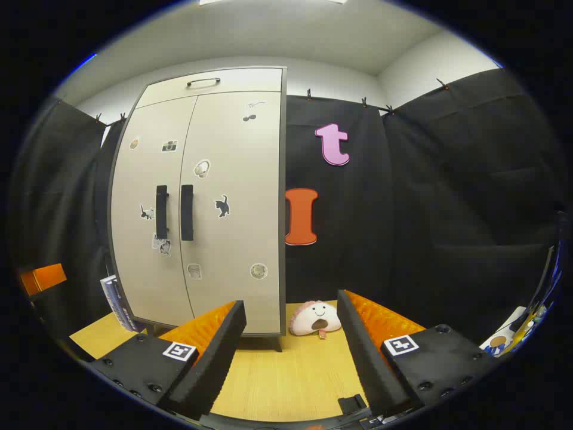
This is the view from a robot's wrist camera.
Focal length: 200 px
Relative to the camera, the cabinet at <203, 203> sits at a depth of 459 millimeters.
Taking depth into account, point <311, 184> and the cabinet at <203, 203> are 768 millimeters apart.
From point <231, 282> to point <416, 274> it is 925 millimeters.
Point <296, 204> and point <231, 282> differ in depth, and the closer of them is point <231, 282>.
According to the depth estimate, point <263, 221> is 473 millimeters from the camera.
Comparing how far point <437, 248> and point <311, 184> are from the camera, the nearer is point <437, 248>.
